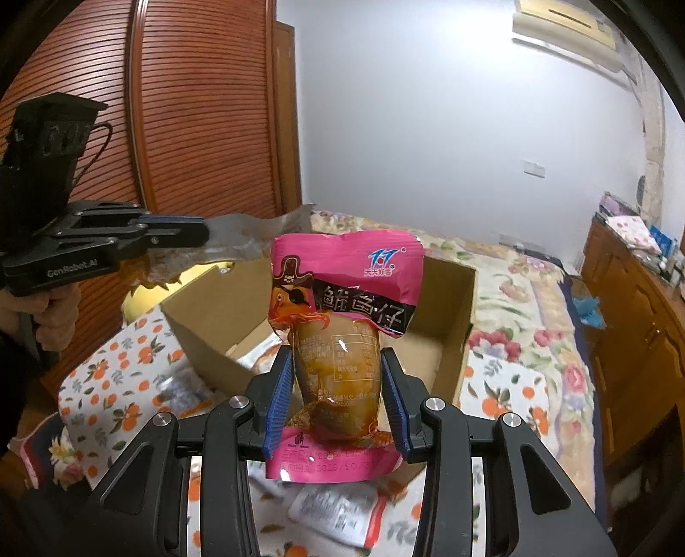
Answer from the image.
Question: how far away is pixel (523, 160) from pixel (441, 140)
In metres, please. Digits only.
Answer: 0.636

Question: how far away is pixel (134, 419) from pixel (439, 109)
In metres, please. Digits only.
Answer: 2.146

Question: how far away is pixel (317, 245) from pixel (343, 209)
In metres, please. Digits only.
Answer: 2.286

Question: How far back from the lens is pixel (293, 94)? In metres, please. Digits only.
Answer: 1.791

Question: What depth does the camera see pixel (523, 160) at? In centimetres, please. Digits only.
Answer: 136.9

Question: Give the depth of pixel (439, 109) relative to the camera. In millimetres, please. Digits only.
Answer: 1478

